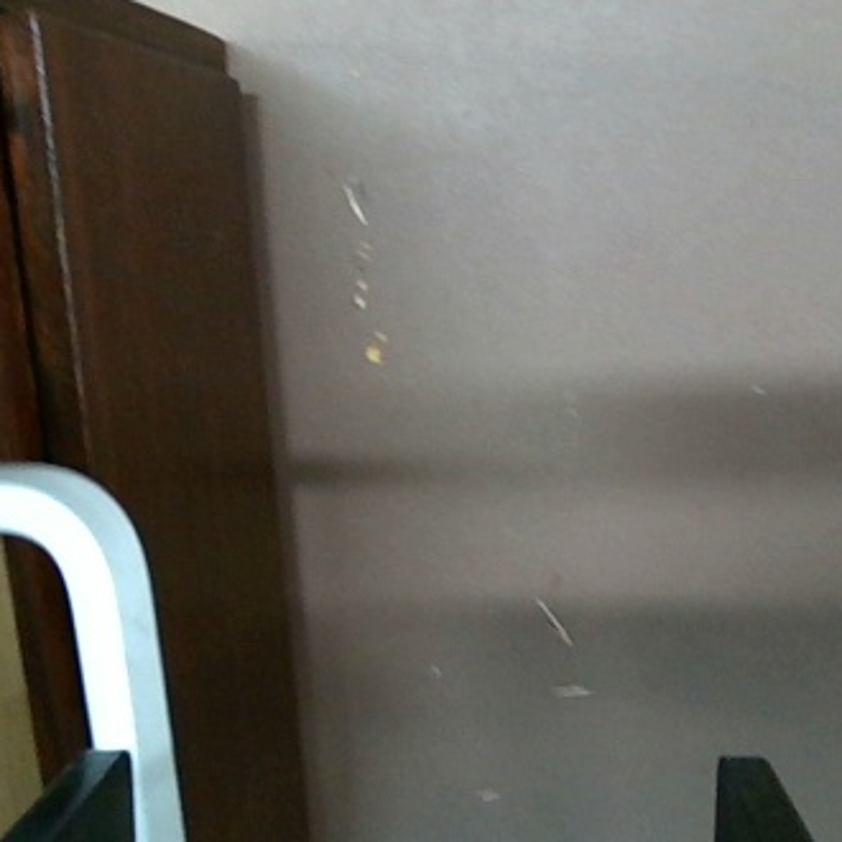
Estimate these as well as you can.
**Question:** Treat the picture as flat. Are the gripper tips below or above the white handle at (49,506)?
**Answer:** Below.

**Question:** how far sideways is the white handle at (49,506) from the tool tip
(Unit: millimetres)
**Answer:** Left 58 mm.

